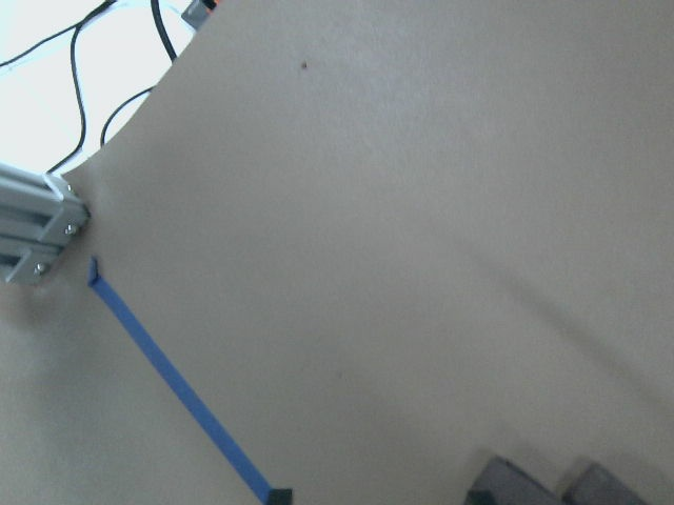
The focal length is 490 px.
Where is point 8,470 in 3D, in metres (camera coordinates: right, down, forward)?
(-0.218, 0.146, 0.320)

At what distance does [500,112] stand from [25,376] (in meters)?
0.346

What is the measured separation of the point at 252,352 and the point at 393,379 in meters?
0.084

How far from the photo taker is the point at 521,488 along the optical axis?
9.16 inches

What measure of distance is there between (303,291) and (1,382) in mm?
227

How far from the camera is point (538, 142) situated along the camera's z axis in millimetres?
259

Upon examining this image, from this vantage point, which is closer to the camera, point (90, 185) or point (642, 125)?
point (642, 125)

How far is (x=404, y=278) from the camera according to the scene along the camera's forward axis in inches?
10.51

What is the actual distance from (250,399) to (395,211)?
0.136 metres

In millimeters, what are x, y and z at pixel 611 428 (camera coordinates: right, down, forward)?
(127, 83, 226)

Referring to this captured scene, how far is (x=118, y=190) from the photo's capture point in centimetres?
33.1

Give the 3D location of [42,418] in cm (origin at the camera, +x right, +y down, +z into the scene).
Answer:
(-19.4, 11.0, 31.9)

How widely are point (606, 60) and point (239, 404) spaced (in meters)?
0.276

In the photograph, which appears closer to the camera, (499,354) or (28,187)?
(499,354)

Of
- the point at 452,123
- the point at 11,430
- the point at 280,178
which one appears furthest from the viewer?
the point at 11,430

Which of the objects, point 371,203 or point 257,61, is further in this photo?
point 257,61

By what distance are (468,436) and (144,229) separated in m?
0.233

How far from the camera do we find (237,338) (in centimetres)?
29.0

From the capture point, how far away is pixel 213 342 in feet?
0.964

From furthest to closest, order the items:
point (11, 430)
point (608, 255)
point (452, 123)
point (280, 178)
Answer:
point (11, 430) → point (280, 178) → point (452, 123) → point (608, 255)

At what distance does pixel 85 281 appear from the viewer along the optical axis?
1.067 ft

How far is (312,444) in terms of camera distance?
10.51 inches

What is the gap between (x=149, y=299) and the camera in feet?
1.018
